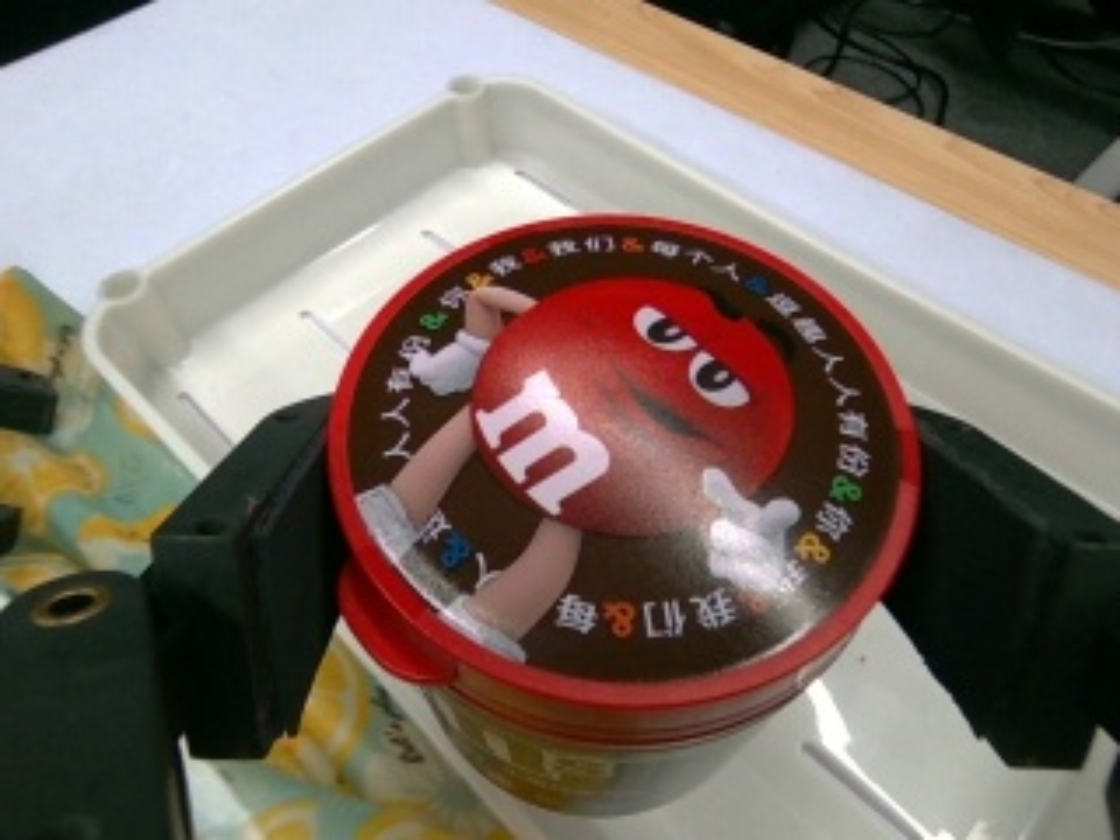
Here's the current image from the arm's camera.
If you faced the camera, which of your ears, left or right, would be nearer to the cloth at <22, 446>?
Right.
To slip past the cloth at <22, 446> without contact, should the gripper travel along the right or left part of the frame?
Right.
